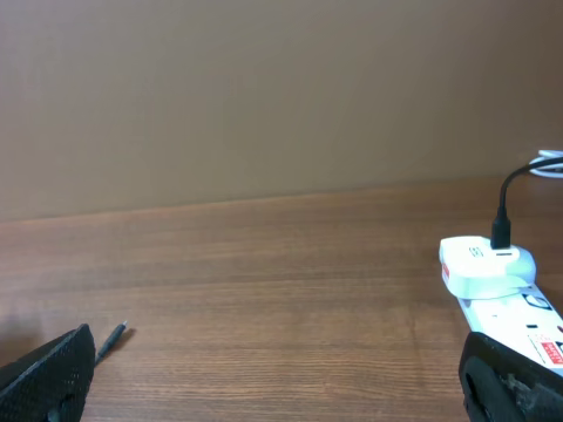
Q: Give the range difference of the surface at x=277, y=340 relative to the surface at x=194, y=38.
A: approx. -19.4 centimetres
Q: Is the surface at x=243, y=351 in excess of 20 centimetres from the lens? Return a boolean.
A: true
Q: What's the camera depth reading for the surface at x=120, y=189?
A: approx. 65.6 centimetres
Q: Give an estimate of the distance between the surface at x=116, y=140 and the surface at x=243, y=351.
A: approx. 43.7 centimetres
